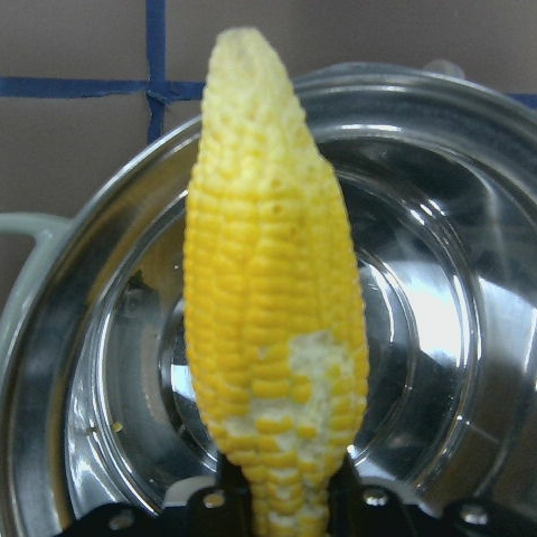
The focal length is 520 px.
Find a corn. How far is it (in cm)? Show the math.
Pixel: (275, 341)
Endpoints: (185, 290), (357, 275)
Size in the image = √((357 - 185)² + (290 - 275)²) = 173 px
Real size ≈ 4.3 cm
Distance from the camera = focal length · real size / size in the image = 520 · 4.3 / 173 = 12.9 cm
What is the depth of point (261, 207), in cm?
11.5
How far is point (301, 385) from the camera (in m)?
0.124
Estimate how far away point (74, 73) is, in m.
0.260
